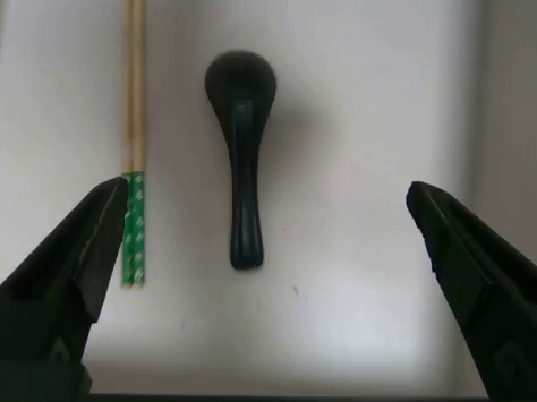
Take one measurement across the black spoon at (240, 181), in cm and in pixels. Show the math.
True size ≈ 14.7 cm
Opposite edges: (240, 51), (240, 270)
Apparent size = 270 − 51 = 219 px
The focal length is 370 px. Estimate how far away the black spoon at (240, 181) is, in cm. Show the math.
Depth = focal length × true size ÷ apparent size = 370 × 14.7 ÷ 219 = 24.8 cm
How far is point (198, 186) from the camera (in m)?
0.254
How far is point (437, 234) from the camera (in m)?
0.104
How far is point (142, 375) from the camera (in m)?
0.247
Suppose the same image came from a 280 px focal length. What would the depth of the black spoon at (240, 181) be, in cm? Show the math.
Depth = focal length × true size ÷ apparent size = 280 × 14.7 ÷ 219 = 18.8 cm
